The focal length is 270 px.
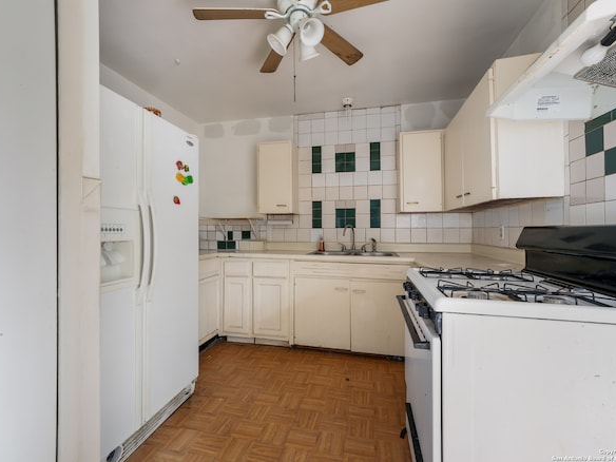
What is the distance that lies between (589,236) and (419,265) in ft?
3.49

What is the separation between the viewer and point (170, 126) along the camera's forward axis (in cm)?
152

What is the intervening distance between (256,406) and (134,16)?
2493 millimetres

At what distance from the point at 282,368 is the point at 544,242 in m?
1.87

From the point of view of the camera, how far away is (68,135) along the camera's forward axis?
0.73 meters

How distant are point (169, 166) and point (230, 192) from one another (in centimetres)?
163

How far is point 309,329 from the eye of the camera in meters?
2.38

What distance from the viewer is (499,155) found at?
1.35 metres

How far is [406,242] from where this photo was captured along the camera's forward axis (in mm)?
2705

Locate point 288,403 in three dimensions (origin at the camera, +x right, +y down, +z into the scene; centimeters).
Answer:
(-12, 110, 169)

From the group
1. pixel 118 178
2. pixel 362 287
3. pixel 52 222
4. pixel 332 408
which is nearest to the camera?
pixel 52 222

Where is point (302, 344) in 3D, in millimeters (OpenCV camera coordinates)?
(-51, 1020, 2396)

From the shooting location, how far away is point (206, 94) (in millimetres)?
2505

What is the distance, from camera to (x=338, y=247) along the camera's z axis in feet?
9.31

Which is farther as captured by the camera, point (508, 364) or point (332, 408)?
point (332, 408)

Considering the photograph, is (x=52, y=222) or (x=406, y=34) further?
(x=406, y=34)

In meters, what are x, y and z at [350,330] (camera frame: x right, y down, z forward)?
(0.37, 0.86, 2.30)

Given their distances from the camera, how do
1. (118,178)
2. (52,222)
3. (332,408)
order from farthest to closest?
(332,408), (118,178), (52,222)

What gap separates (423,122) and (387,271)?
1.57 metres

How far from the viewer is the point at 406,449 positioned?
4.36 feet

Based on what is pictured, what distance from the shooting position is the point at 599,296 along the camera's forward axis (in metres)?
0.81

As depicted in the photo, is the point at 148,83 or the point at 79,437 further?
the point at 148,83

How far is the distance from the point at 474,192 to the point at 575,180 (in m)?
0.45
